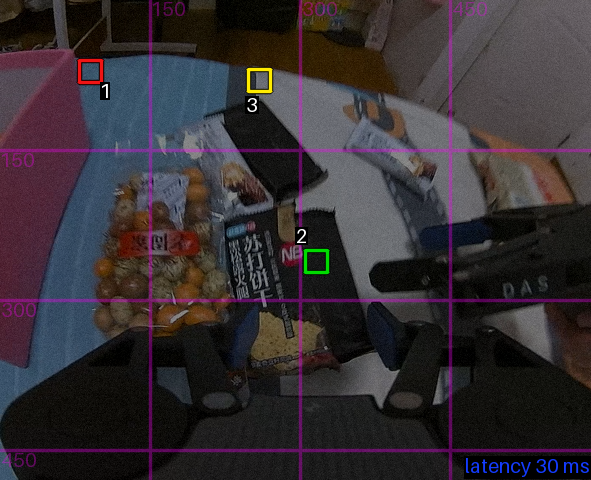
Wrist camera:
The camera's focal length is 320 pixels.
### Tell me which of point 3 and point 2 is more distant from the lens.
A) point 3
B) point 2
A

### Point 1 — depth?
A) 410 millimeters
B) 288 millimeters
B

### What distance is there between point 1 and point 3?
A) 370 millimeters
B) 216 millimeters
B

